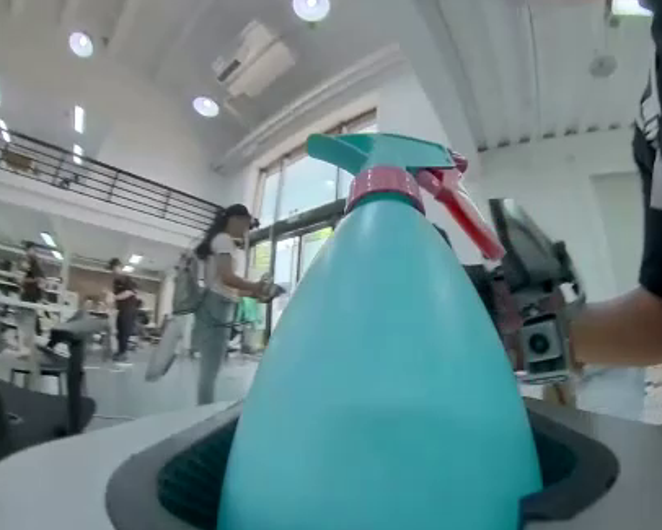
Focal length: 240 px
Q: At what distance from the camera does pixel (243,79) appear (feet)?
A: The depth of pixel (243,79) is 13.6 ft.
Q: Where in the image do you see a bottle, and how far from the camera (in feet)?
A: (382,421), 0.2 ft
